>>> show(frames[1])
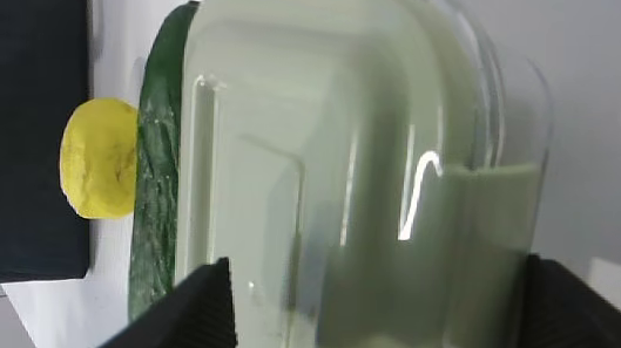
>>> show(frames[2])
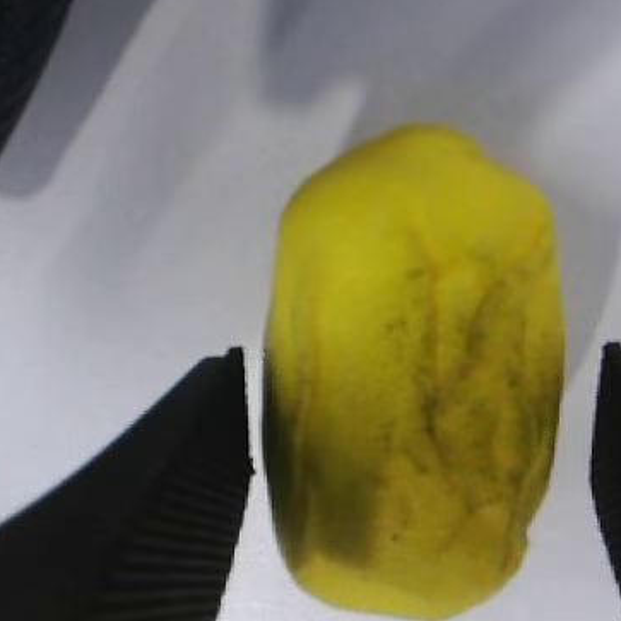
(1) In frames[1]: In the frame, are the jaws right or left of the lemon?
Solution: Right
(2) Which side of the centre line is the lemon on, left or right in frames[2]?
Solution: Right
